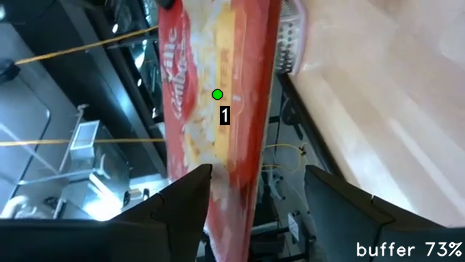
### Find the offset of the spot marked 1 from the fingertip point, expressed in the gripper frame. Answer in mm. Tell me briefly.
Travel 18 mm left, 36 mm up and 8 mm forward.

